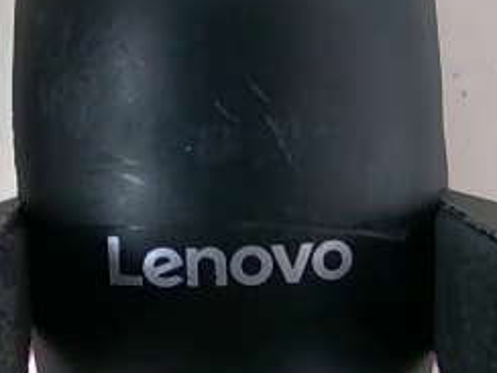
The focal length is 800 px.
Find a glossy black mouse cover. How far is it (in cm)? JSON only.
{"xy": [229, 119], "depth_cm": 8.5}
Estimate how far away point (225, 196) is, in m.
0.084
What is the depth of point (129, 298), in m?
0.085
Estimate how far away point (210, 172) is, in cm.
8.4
